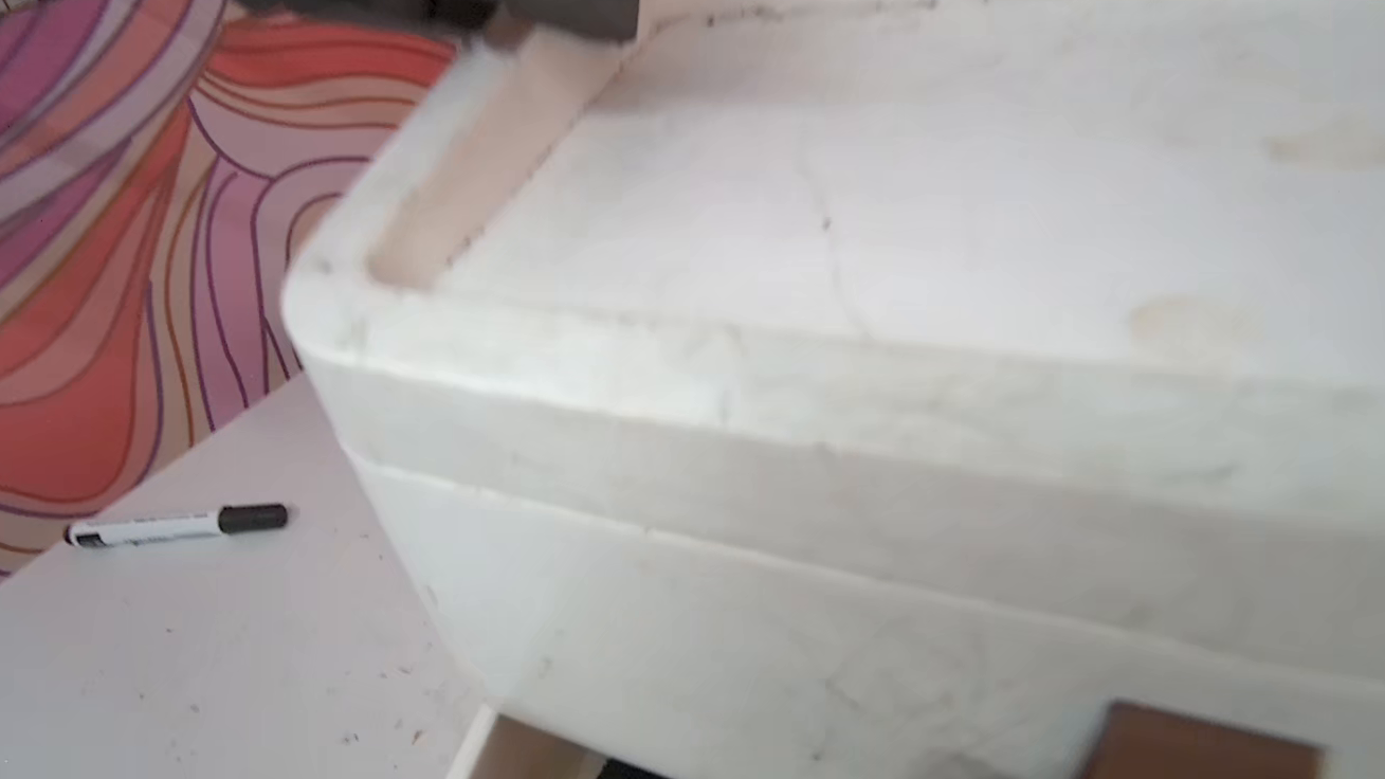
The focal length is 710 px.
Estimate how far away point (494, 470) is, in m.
0.108
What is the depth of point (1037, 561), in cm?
8.0
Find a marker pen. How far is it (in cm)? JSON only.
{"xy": [236, 519], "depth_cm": 44.2}
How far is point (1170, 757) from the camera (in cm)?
8.6
